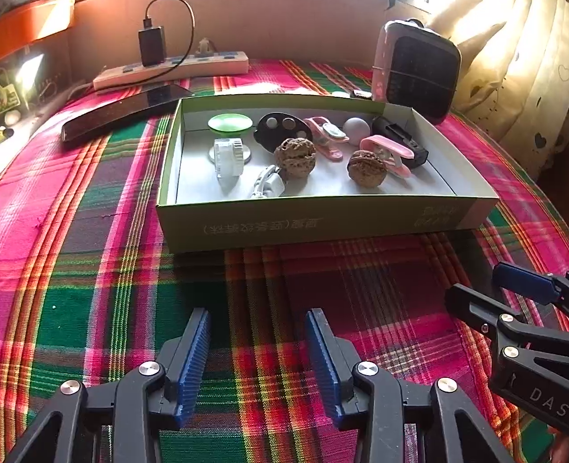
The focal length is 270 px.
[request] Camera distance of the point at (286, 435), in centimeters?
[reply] 9.1 cm
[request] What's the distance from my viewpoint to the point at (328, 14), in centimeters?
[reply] 43.5 cm
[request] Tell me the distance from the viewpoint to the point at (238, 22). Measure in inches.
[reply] 17.0 in
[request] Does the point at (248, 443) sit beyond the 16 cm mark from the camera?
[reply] No
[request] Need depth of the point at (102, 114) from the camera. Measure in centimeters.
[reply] 24.2 cm
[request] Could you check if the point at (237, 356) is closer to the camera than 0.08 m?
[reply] No
